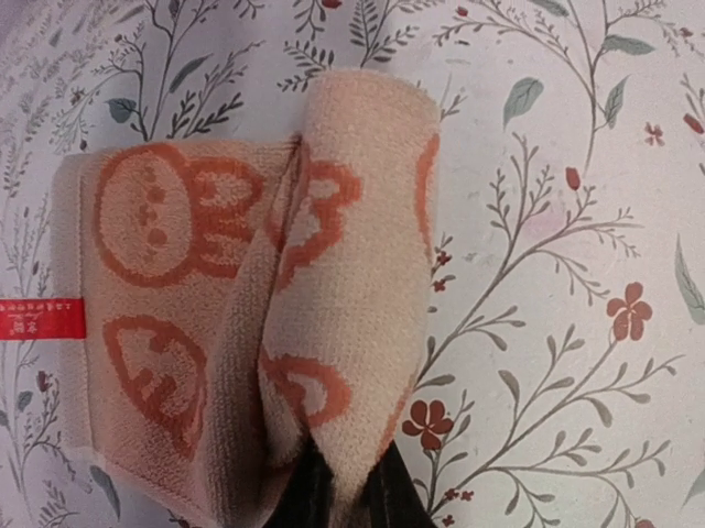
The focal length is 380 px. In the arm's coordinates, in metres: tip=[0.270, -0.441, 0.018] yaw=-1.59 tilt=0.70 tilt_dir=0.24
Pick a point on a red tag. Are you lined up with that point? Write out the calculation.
Red tag: pixel (42, 323)
Going straight down, the gripper lands at: (360, 436)
Offset right in the image ~ -0.112 m
Offset up in the image ~ 0.030 m
Image right, in the arm's axes = (cos(yaw), sin(yaw)) = (cos(-1.59), sin(-1.59)) = (-0.019, -1.000)
Image up, in the arm's axes = (-sin(yaw), cos(yaw)) = (1.000, -0.019)
Move = offset right * image right + offset up * image up = -0.112 * (-0.019, -1.000) + 0.030 * (1.000, -0.019) = (0.032, 0.111) m
Target = tip + move = (0.270, -0.441) + (0.032, 0.111) = (0.302, -0.330) m
Distance to move = sqrt(0.032**2 + 0.111**2) = 0.116 m
Lined up (within 0.02 m)? 0.116 >= 0.02, so no
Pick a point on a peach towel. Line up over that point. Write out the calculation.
Peach towel: pixel (250, 275)
Going straight down, the gripper lands at: (360, 436)
Offset right in the image ~ -0.024 m
Offset up in the image ~ 0.047 m
Image right, in the arm's axes = (cos(yaw), sin(yaw)) = (cos(-1.59), sin(-1.59)) = (-0.019, -1.000)
Image up, in the arm's axes = (-sin(yaw), cos(yaw)) = (1.000, -0.019)
Move = offset right * image right + offset up * image up = -0.024 * (-0.019, -1.000) + 0.047 * (1.000, -0.019) = (0.047, 0.023) m
Target = tip + move = (0.270, -0.441) + (0.047, 0.023) = (0.317, -0.418) m
Distance to move = sqrt(0.047**2 + 0.023**2) = 0.052 m
Lined up already (within 0.02 m)? 0.052 >= 0.02, so no
